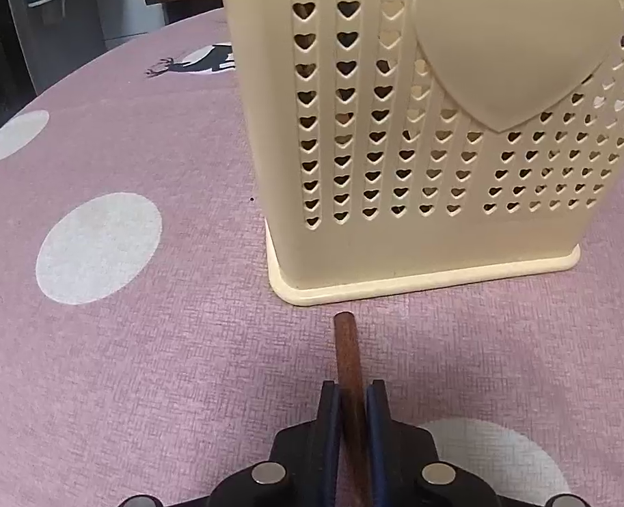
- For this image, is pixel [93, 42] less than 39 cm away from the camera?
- No
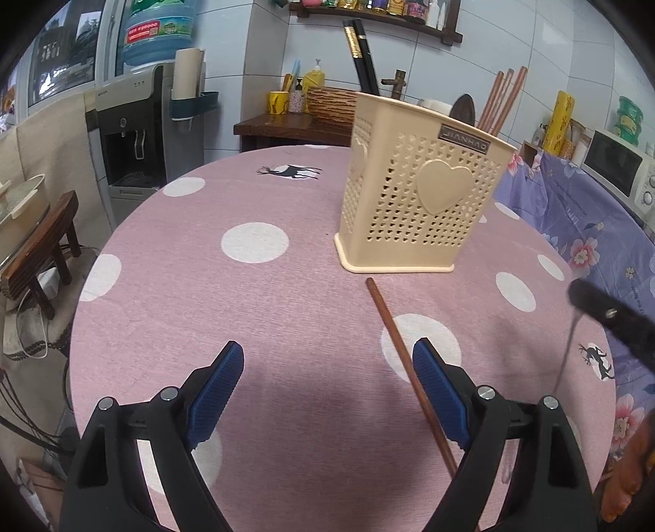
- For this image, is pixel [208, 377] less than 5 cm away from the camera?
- No
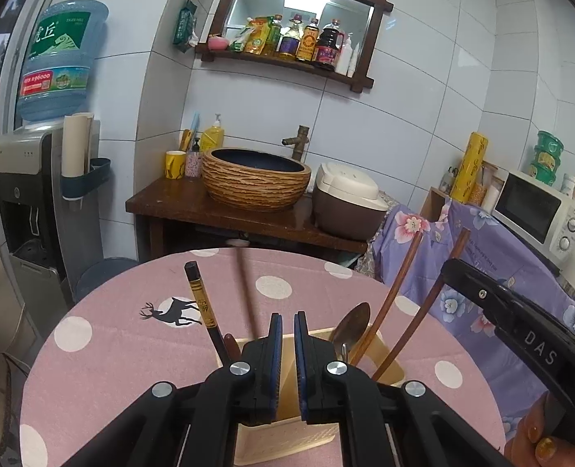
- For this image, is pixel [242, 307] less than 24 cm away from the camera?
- No
